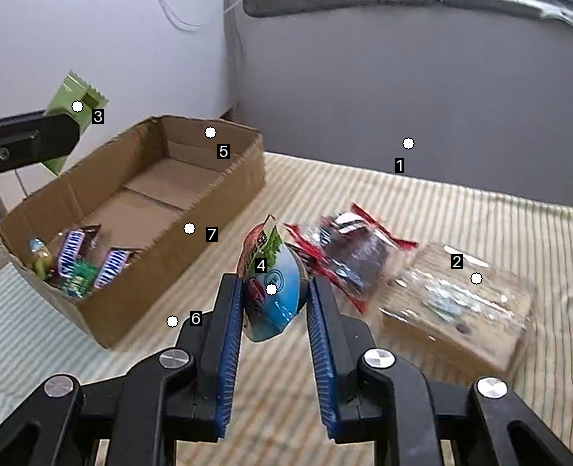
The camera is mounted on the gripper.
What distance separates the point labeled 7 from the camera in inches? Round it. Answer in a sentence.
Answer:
The scene depth at the point labeled 7 is 12 inches.
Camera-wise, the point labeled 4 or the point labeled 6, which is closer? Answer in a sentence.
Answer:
For the point labeled 4 versus the point labeled 6, closer to the camera is the point labeled 4.
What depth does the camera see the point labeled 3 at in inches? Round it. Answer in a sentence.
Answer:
The point labeled 3 appears at a camera distance of 5 inches.
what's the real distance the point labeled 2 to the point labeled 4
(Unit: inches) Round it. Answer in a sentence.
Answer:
The point labeled 2 and the point labeled 4 are 8 inches apart.
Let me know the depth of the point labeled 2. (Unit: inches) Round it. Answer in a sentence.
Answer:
The point labeled 2 is at a depth of 10 inches.
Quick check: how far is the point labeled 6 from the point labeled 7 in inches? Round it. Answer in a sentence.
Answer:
As the crow flies, the point labeled 6 to the point labeled 7 is 3 inches.
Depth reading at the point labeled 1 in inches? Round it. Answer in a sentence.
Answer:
The point labeled 1 sits 32 inches from the camera.
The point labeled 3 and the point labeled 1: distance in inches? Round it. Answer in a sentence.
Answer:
The straight-line distance between the point labeled 3 and the point labeled 1 is 31 inches.
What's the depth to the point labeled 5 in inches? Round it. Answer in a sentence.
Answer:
The camera's distance to the point labeled 5 comes out to 16 inches.
